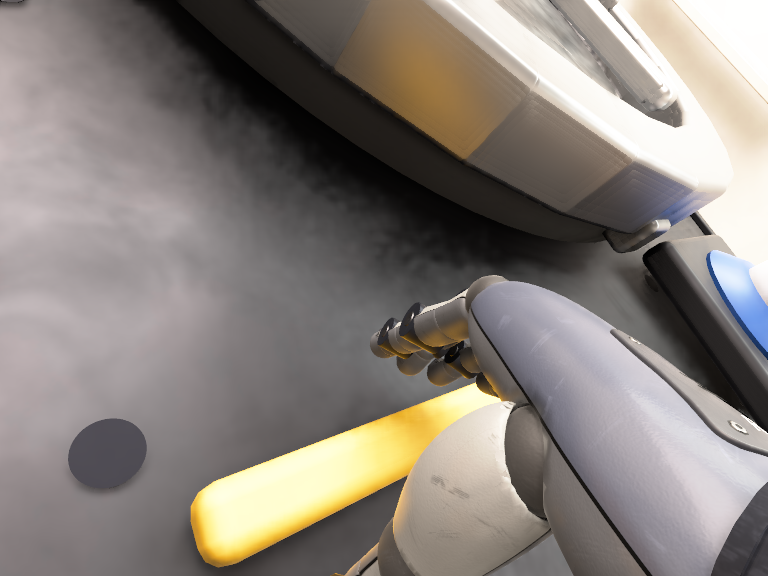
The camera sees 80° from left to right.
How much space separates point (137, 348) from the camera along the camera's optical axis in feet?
0.665

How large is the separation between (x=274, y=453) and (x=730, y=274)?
593 mm

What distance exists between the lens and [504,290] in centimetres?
12.8

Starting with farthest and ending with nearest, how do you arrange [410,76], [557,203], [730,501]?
[557,203]
[410,76]
[730,501]

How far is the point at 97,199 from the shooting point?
9.01 inches

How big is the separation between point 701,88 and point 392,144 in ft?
7.779

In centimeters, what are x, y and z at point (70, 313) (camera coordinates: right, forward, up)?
(-13.3, 19.5, -1.1)

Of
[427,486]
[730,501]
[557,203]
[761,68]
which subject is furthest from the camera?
[761,68]

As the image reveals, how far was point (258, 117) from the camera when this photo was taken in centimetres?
33.0

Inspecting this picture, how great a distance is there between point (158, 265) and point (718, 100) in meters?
2.543

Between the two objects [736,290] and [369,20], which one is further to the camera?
[736,290]

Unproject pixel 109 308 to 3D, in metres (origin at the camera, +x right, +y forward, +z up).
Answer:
(-0.123, 0.205, -0.009)

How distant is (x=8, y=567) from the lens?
0.147m

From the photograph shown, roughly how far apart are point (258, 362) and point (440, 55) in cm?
21.2

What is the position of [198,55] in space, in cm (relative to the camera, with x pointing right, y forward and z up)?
(-13.3, 32.9, 16.7)

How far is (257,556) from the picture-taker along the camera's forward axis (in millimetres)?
187

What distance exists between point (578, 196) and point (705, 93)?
2273 mm

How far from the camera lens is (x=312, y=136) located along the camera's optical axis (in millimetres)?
354

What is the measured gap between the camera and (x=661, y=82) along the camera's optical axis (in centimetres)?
50.9

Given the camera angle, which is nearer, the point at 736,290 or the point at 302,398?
the point at 302,398

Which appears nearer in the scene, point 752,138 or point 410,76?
point 410,76

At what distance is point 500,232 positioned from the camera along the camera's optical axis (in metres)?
0.441
